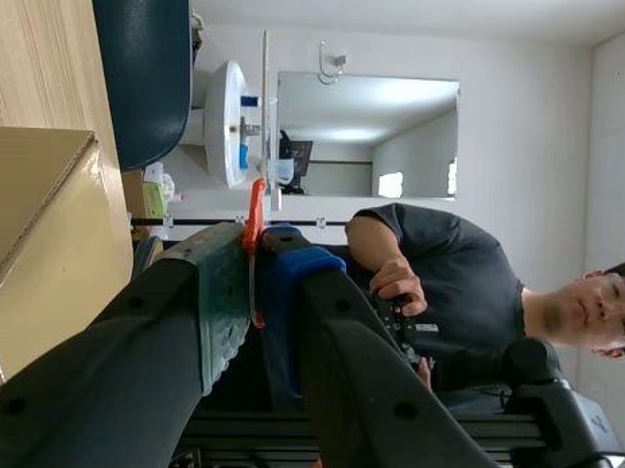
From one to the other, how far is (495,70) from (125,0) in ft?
8.17

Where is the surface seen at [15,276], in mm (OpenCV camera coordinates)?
(-82, 12, 143)

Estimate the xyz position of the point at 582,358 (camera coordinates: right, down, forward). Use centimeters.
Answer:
(140.9, 65.1, 274.7)

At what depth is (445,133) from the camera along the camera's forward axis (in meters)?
2.79

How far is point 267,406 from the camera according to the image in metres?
0.96

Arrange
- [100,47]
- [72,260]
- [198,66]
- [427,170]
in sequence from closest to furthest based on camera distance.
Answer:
[72,260]
[100,47]
[198,66]
[427,170]

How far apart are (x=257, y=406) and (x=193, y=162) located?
5.616 ft

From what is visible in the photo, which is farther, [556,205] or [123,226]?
[556,205]

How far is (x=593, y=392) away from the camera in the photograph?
8.723 ft

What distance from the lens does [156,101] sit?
58.7 centimetres

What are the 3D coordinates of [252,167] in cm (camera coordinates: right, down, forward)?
(-30.2, -33.6, 265.2)

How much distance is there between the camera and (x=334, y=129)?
3.04 meters

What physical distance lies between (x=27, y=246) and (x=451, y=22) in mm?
2633

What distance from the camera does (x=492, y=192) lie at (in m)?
2.72

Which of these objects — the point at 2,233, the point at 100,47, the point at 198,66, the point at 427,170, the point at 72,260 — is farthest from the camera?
the point at 427,170

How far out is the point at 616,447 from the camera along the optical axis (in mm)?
860

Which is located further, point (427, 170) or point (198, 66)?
point (427, 170)

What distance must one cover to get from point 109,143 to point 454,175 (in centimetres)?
235.9

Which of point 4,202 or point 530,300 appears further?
point 530,300

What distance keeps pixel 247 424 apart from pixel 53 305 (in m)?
0.76

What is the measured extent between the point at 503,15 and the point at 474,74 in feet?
1.13

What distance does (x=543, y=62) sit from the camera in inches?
105.26

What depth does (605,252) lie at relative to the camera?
2.58 meters
